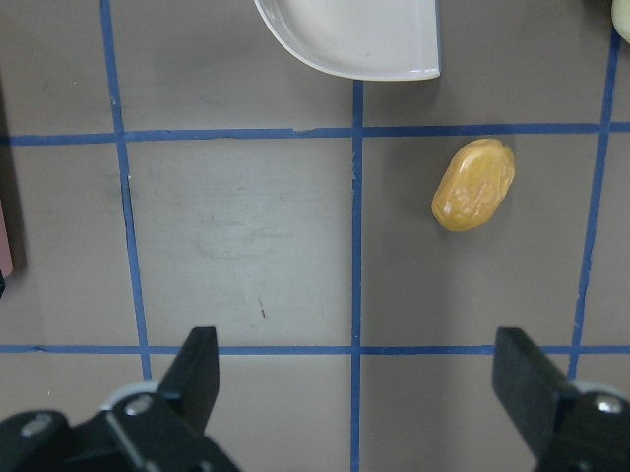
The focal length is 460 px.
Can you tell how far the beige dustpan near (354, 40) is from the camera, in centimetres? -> 43.2 centimetres from the camera.
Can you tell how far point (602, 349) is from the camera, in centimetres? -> 48.6 centimetres from the camera.
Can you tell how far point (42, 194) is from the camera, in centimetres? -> 46.4 centimetres from the camera.
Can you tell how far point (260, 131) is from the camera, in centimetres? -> 45.4 centimetres from the camera.
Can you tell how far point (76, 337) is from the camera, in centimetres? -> 48.8 centimetres from the camera.
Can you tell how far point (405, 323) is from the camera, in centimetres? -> 48.3 centimetres from the camera.
